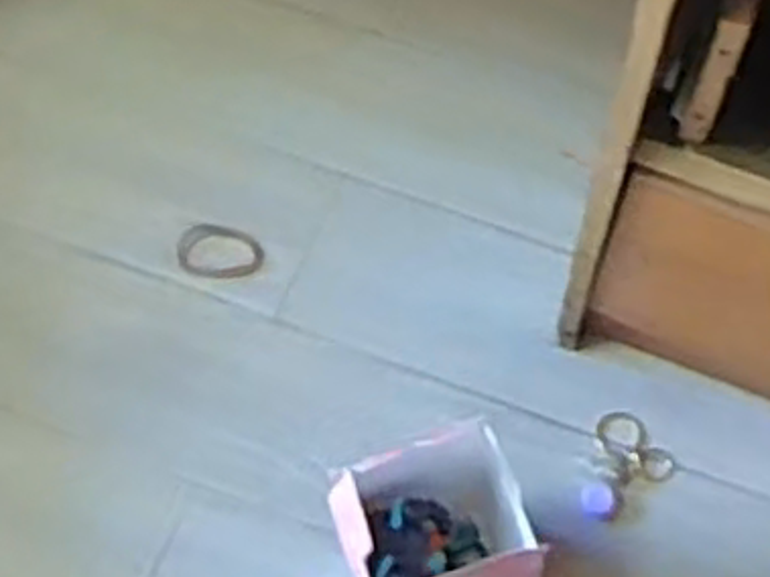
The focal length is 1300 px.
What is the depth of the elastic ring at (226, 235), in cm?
95.2
